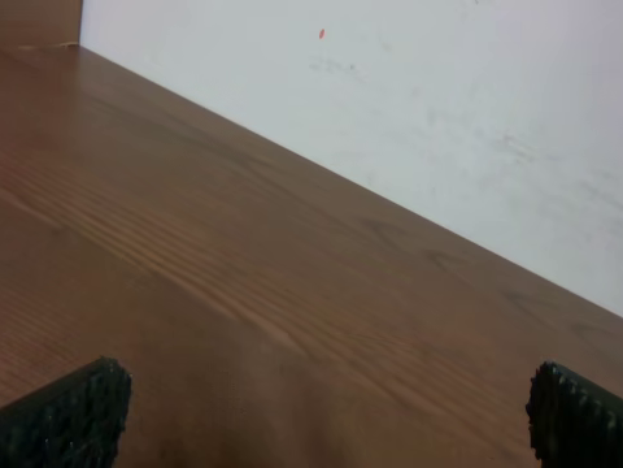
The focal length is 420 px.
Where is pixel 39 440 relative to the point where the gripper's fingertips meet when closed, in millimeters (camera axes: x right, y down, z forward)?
(-49, 0, -24)

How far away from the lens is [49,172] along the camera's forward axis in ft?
1.280

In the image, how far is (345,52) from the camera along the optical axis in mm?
550

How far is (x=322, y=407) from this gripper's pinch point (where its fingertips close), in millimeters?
214

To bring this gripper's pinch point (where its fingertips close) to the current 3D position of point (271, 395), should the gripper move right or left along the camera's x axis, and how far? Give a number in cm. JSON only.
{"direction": "left", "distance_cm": 3.0}

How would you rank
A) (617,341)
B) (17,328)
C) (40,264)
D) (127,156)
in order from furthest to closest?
(617,341) > (127,156) > (40,264) > (17,328)

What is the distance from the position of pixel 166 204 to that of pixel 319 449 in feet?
0.866

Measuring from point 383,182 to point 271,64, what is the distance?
8.92 inches

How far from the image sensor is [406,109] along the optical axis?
1.824 feet

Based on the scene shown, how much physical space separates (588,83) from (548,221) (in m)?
0.180

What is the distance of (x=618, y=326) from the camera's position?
55.3 cm

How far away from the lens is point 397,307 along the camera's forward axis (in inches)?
16.28

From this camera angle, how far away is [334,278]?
0.413 metres

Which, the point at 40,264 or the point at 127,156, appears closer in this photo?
the point at 40,264

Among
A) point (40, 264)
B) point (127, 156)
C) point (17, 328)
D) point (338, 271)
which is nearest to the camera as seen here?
point (17, 328)

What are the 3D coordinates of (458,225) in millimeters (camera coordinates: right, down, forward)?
(214, -12, 600)

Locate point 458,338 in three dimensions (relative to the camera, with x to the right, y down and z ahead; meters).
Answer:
(0.145, 0.103, 0.407)

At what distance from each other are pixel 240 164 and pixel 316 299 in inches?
9.14

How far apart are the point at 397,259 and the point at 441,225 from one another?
0.155m

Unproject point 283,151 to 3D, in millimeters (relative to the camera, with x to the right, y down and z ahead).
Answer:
(-39, -119, 612)

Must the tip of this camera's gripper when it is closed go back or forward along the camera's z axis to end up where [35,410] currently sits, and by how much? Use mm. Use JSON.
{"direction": "back", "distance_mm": 24}

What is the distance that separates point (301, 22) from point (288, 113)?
0.120m

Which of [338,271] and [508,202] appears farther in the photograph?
[508,202]

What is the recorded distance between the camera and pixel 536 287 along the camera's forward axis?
560 mm

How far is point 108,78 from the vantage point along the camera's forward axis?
1.956 feet

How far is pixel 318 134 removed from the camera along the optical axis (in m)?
0.605

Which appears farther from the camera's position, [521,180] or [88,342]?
[521,180]
